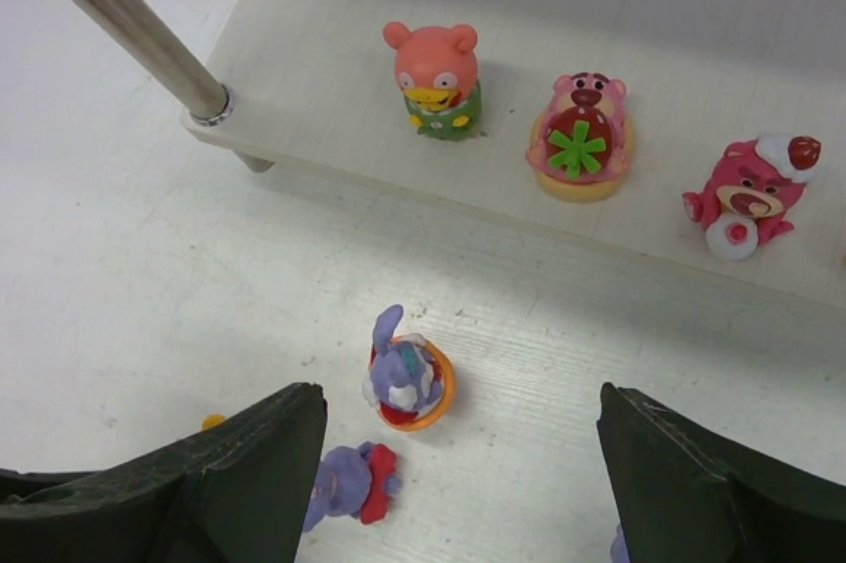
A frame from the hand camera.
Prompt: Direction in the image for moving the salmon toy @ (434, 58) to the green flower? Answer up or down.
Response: Down

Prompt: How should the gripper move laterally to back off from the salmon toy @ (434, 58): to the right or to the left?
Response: Right

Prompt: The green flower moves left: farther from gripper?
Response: No

